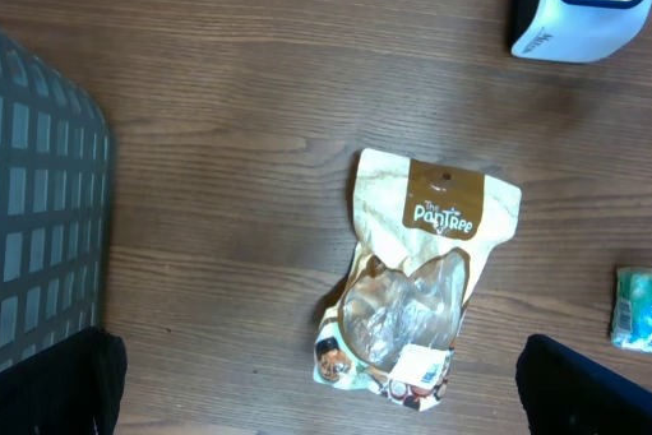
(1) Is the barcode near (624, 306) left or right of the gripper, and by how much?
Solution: 28.7 cm to the right
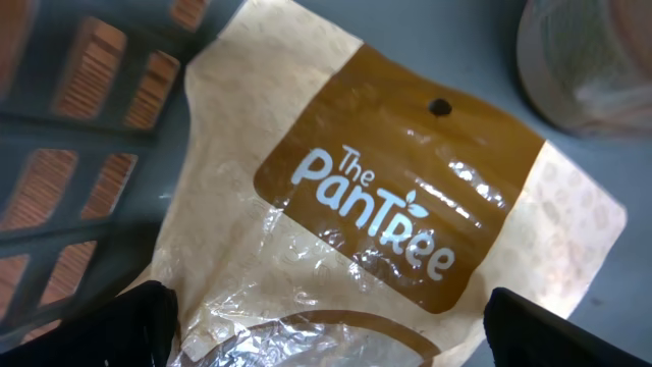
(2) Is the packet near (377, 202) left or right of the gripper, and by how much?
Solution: 1.5 cm to the right
